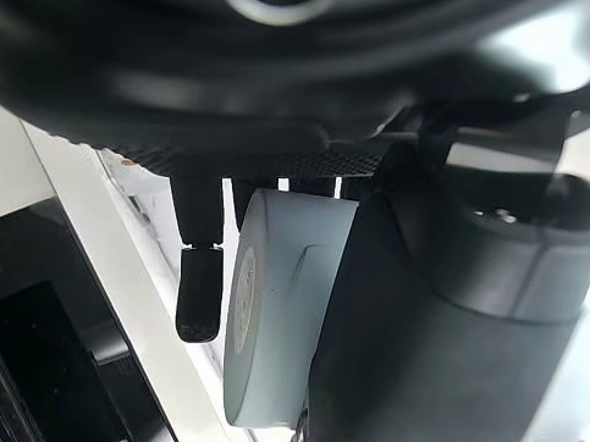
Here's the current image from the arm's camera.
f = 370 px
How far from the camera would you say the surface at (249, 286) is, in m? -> 0.105 m
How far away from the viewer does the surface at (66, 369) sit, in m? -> 0.313 m
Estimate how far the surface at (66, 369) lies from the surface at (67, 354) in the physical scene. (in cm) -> 1.2 cm
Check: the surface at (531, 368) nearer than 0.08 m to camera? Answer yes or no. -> yes
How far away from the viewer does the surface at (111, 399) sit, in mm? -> 318 mm
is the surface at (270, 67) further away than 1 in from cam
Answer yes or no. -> yes
